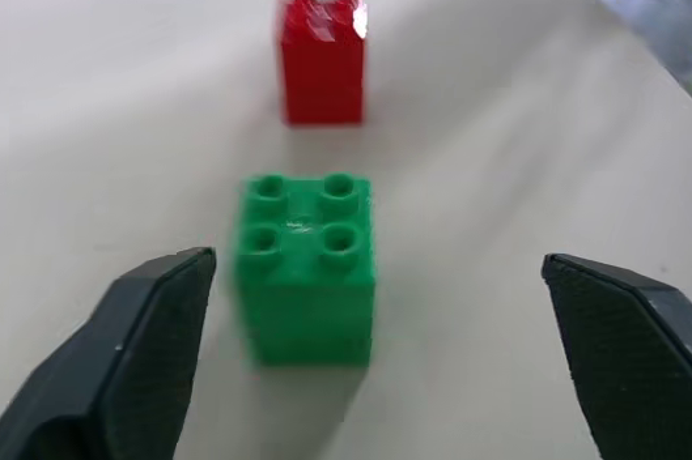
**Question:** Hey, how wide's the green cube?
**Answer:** 31 millimetres

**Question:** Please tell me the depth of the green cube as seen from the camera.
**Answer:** 114 millimetres from the camera.

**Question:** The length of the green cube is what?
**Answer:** close to 48 millimetres

